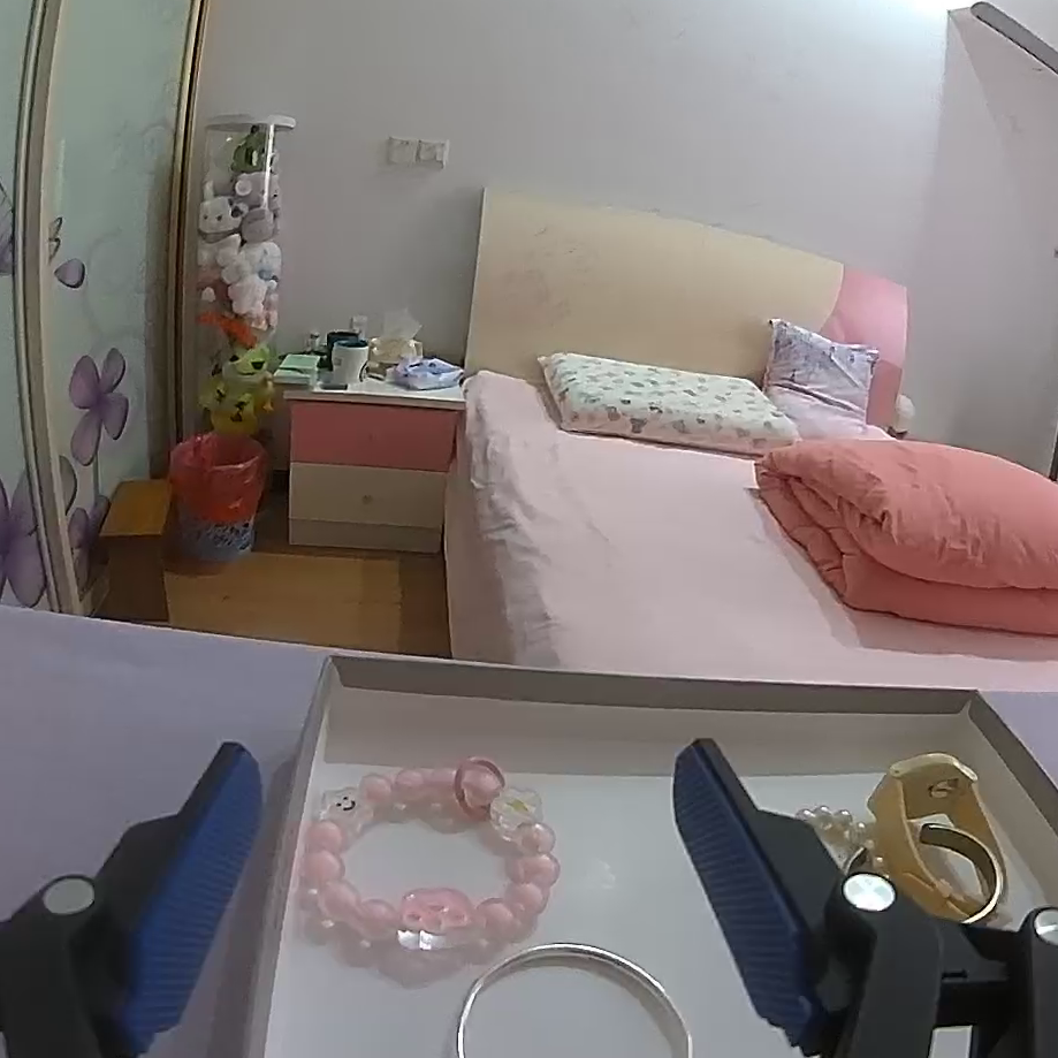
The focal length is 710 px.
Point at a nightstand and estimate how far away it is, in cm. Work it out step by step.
Location: (372, 447)
Endpoints: (366, 549), (375, 380)
Size in pixels = sqrt((375 - 366)**2 + (549 - 380)**2) = 169 px
Actual size ~ 46.0 cm
Depth = focal length * actual size / size in pixels = 710 * 46.0 / 169 = 193.3 cm
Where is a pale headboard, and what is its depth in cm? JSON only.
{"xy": [596, 280], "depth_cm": 189.8}
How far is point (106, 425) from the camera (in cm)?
153.1
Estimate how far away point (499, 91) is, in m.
1.68
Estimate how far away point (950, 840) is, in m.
0.22
